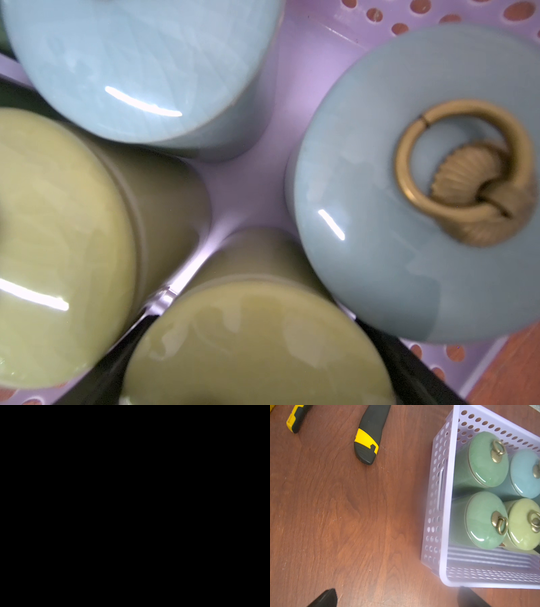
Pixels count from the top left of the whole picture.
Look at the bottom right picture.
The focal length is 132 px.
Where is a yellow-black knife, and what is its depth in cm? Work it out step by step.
Location: (371, 432)
Edge pixels: (359, 425), (382, 431)
Apparent size = sqrt((382 - 359)**2 + (431 - 425)**2) = 24 px
Real size ~ 3.7 cm
Distance from the camera = focal length * real size / apparent size = 132 * 3.7 / 24 = 20.4 cm
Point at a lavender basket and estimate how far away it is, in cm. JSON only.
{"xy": [443, 499], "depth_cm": 18.0}
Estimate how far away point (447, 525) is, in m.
0.171
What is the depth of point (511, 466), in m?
0.214
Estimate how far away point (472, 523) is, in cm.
17.8
